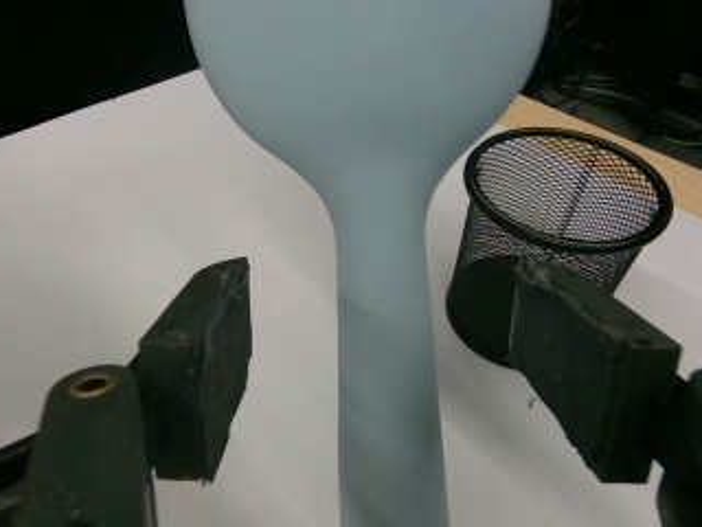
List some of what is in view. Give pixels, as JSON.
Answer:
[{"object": "black mesh cup", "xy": [562, 227]}]

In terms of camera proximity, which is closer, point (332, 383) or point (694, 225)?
point (332, 383)

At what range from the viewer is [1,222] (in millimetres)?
349

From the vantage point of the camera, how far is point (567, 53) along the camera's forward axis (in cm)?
175.8

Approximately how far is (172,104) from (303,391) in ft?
1.131

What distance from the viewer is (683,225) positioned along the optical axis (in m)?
0.339

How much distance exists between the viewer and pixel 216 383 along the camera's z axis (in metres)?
0.074

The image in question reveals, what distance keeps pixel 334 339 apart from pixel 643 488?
0.543 feet

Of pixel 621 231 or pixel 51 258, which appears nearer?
pixel 621 231

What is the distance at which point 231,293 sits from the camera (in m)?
0.085

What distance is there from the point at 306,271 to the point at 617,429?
0.251m

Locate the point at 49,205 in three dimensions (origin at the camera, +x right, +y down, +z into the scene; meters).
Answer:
(-0.233, -0.045, 0.361)

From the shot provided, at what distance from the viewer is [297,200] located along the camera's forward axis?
14.24 inches

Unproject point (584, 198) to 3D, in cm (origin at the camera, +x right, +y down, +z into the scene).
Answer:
(12.6, -3.5, 25.8)

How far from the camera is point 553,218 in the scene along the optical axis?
0.278 m

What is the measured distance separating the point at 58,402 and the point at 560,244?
0.179 metres

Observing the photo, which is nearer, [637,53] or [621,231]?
[621,231]

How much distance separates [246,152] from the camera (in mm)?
406
